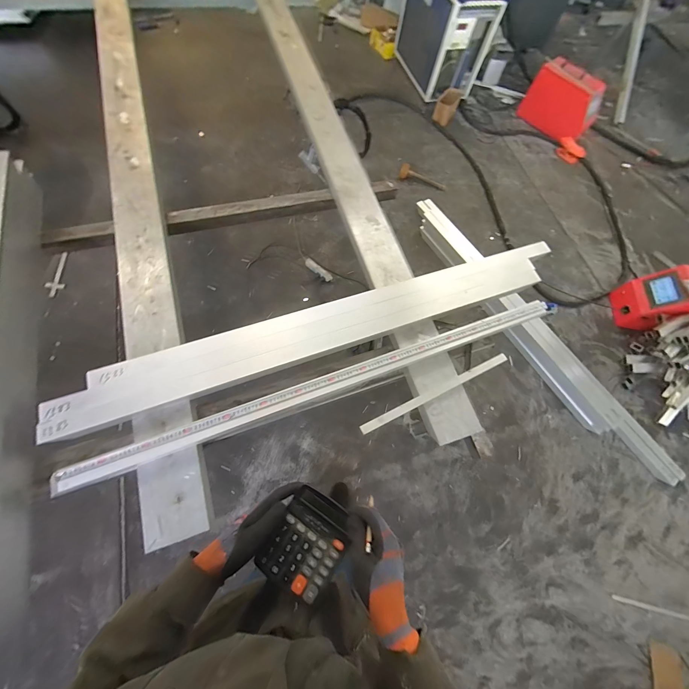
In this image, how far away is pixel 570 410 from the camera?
1496mm

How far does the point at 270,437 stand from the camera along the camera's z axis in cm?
133.9

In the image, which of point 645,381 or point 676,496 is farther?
point 645,381

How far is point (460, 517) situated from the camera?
1299mm

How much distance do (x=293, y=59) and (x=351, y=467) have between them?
75.17 inches

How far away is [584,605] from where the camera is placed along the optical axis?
1.205m

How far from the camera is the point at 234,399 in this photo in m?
0.863

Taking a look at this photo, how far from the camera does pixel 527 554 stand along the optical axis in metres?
1.277

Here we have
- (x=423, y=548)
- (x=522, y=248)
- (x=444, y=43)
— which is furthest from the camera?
(x=444, y=43)

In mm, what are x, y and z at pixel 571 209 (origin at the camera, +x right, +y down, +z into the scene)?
(1624, -966, 2075)

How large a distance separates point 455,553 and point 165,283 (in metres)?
1.538

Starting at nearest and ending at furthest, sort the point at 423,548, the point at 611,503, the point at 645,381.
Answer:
the point at 423,548, the point at 611,503, the point at 645,381

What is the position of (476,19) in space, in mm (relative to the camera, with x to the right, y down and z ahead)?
(833, -2054, 1829)

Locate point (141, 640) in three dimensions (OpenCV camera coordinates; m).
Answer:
(-0.243, 0.355, 0.347)

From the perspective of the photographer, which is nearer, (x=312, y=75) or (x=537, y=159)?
(x=312, y=75)

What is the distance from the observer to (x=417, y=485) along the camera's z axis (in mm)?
1334

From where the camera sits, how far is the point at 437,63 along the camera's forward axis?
1.998 m

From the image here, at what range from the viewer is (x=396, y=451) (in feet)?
4.559

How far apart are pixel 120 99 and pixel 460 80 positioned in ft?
7.226

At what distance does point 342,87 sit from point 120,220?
80.59 inches

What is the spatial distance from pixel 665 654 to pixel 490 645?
740mm

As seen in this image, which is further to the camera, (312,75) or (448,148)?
(448,148)

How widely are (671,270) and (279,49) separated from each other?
2311 mm
